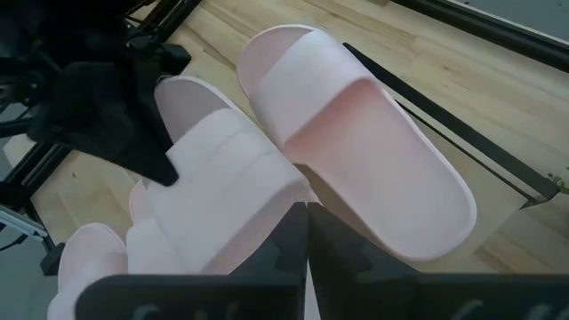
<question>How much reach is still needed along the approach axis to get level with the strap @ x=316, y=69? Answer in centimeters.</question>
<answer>Something like 15.3 cm.</answer>
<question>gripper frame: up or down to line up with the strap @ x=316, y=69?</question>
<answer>In gripper coordinates, pointing straight at the strap @ x=316, y=69 requires the gripper to move up.</answer>
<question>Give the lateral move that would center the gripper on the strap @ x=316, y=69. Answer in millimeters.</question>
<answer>16 mm right to line up with the strap @ x=316, y=69.</answer>
